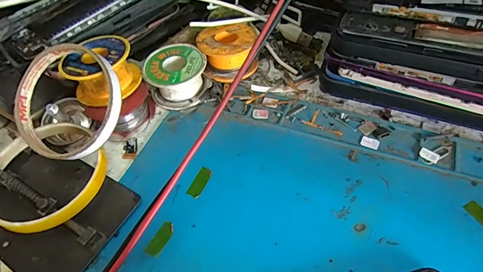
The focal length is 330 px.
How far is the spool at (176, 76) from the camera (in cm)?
28.6
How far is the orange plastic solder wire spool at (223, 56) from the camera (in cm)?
30.0
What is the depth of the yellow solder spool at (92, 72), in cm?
26.1
